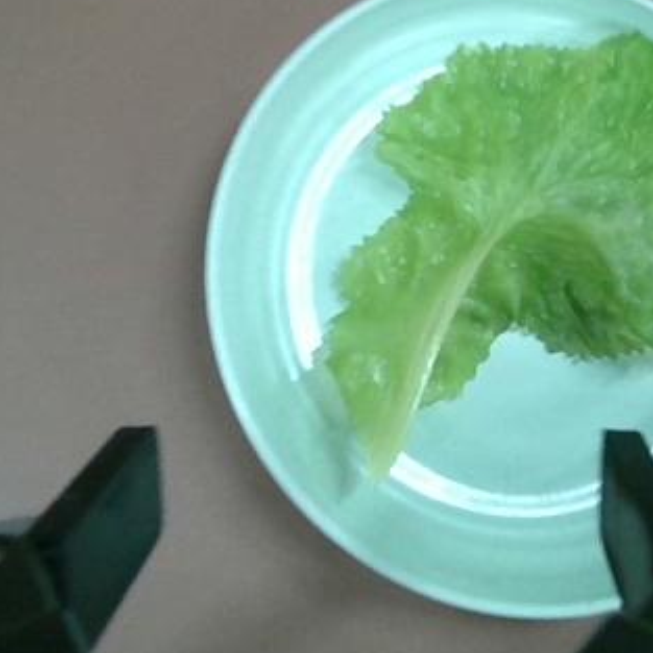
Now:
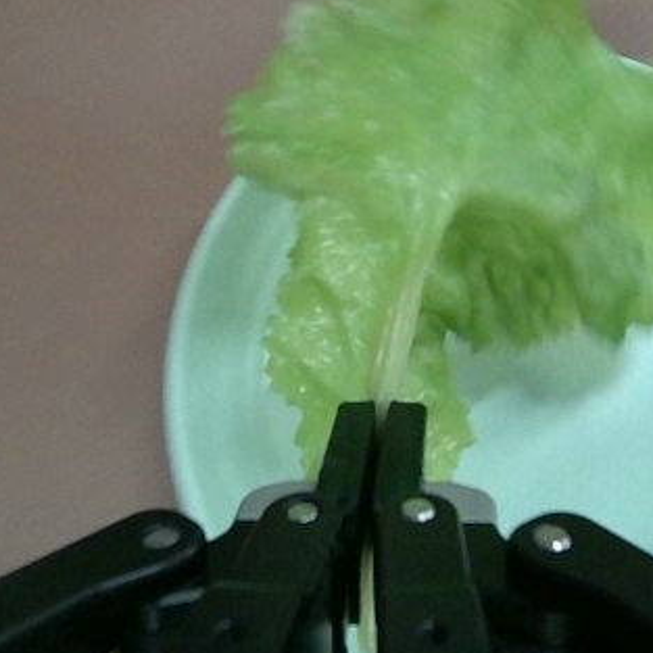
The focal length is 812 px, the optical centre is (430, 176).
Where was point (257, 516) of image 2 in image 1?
on the gripper
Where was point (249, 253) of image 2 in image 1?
[312, 105]
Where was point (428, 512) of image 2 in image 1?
on the gripper
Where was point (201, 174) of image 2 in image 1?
[268, 24]
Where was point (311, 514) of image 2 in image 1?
on the gripper
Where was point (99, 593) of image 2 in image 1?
on the gripper
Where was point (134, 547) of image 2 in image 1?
on the gripper
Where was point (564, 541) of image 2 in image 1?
on the gripper
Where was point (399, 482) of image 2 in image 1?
on the gripper
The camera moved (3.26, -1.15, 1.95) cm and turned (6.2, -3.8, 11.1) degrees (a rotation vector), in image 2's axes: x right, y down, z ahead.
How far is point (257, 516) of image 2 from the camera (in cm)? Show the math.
Match in image 1: it moves with the camera, so can't triangulate
Depth by eye ≈ 12.1 cm
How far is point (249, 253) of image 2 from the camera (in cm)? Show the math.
Match in image 1: (312, 105)
Lens distortion: small
Corrected for the turn = (312, 105) rotated by (-6.2, 3.8, -11.1) degrees = (364, 211)
Parallax in x = 364 − 249 = 115 px
Pixels from centre = 364 − 430 = -66 px
Depth = (focal length × move right − pixels from centre × move ahead) / parallax = (812 × 3.26 − (-66) × 1.95) / 115 = (2647.12 − (-128.7)) / 115 = 2775.82 / 115 = 24.1 cm
